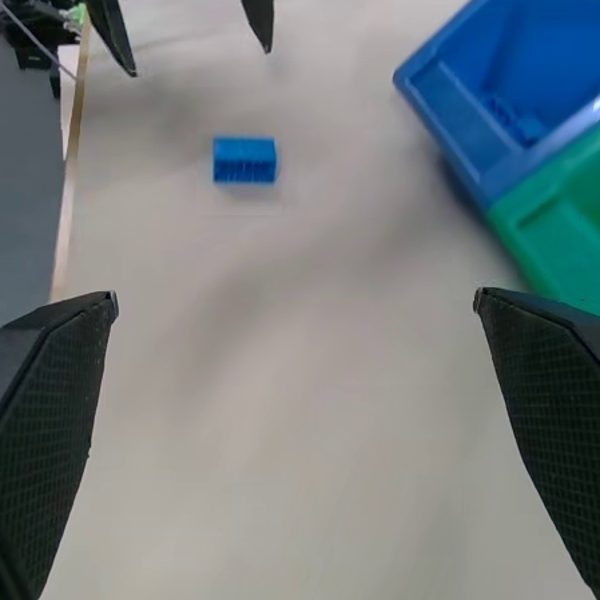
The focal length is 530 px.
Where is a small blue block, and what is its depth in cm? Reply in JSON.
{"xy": [245, 159], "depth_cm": 26.2}
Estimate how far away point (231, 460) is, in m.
0.17
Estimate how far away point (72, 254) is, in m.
0.23
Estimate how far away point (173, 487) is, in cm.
16.6
